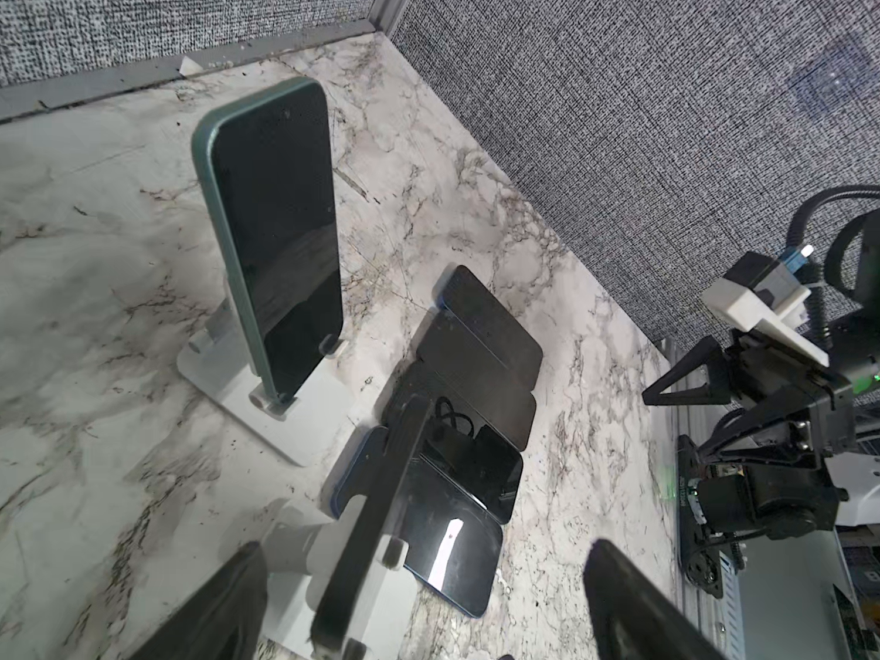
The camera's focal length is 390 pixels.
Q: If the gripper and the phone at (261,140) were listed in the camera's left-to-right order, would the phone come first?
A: Yes
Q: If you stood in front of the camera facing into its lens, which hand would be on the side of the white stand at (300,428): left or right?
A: Right
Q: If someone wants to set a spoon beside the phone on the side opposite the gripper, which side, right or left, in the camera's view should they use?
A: Left
